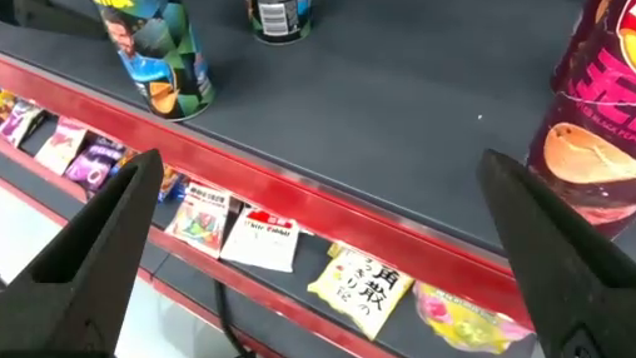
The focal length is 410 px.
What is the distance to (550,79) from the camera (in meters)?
0.35

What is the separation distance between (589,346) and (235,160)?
285 mm

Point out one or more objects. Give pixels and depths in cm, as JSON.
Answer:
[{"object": "green can", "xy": [144, 28], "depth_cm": 27.7}]

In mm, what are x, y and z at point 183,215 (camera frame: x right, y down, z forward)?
(-263, 73, 778)

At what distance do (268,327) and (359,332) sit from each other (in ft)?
1.60

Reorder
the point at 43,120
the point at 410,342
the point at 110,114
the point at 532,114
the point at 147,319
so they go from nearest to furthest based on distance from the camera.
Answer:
1. the point at 532,114
2. the point at 110,114
3. the point at 410,342
4. the point at 43,120
5. the point at 147,319

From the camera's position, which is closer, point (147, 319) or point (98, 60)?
point (98, 60)

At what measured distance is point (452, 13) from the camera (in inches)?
16.58

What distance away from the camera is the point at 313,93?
0.37m

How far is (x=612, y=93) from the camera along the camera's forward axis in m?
0.17

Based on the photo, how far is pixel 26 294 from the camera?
0.07 meters

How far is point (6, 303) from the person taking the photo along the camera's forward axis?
0.226 feet

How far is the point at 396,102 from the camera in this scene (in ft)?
1.16

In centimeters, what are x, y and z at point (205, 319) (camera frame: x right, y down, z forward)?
(-31.6, 39.6, 112.3)

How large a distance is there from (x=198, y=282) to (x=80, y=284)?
1.15 m

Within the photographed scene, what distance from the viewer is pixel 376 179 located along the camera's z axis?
1.008ft

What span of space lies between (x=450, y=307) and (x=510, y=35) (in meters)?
0.36

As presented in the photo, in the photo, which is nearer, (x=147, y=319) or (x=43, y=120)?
(x=43, y=120)
